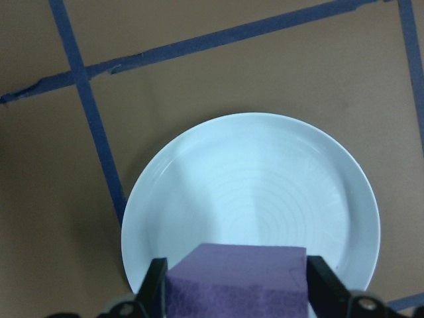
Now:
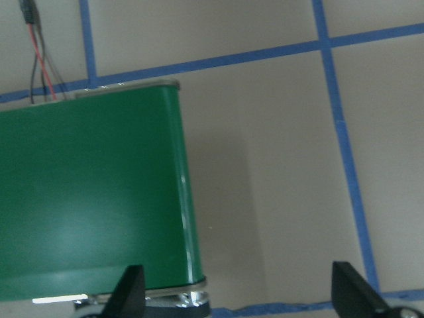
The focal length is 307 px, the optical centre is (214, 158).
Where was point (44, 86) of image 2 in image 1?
out of view
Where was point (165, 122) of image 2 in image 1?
out of view
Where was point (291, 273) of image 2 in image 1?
out of view
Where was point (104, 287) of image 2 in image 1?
out of view
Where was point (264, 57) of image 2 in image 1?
out of view
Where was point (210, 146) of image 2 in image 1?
out of view
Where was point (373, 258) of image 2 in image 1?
[71, 29]
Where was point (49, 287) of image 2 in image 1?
out of view
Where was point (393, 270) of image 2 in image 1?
[97, 40]
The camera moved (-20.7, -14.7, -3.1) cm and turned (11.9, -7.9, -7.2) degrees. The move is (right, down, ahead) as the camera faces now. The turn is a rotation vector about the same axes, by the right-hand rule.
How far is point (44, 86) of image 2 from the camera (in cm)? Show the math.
Same point in image 1: out of view, so can't triangulate
Depth by eye ≈ 32.9 cm
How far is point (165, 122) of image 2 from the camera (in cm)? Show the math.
Same point in image 1: out of view, so can't triangulate
Depth by eye ≈ 23.7 cm
